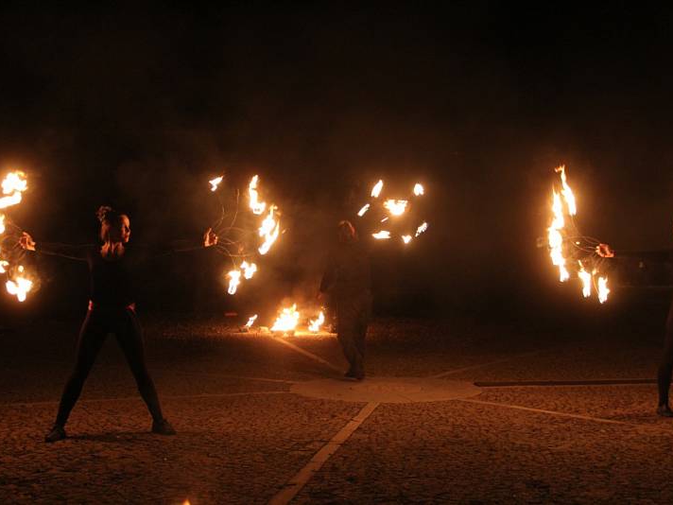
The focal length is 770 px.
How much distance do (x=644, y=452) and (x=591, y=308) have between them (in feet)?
59.0

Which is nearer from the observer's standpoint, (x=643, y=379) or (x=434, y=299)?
(x=643, y=379)

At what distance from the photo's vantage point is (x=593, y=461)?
584 centimetres

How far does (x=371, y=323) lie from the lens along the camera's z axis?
60.0ft

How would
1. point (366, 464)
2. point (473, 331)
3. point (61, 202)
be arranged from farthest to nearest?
point (61, 202) > point (473, 331) > point (366, 464)

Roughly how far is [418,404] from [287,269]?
12.8 metres

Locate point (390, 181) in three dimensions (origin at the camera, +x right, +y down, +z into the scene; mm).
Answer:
(1683, -2209, 23922)

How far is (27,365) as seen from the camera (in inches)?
464

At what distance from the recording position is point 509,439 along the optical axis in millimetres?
6622

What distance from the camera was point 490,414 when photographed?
7735mm

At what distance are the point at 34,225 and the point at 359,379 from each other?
59.1ft

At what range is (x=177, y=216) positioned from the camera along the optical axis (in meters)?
25.1

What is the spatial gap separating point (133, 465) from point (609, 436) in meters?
3.98

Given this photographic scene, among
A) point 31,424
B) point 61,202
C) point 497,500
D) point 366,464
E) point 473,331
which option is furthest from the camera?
point 61,202

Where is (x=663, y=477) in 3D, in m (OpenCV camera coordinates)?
(2.28, 1.56, 5.36)

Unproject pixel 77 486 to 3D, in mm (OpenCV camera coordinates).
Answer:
(-1739, 1574, 5220)

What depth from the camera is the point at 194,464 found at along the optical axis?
19.1ft

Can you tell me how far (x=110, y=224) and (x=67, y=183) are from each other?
58.9 feet

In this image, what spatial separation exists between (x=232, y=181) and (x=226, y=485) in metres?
16.7

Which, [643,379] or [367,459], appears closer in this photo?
[367,459]

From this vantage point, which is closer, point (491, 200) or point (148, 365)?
point (148, 365)

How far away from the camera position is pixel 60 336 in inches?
638

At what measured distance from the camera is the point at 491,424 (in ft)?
23.9
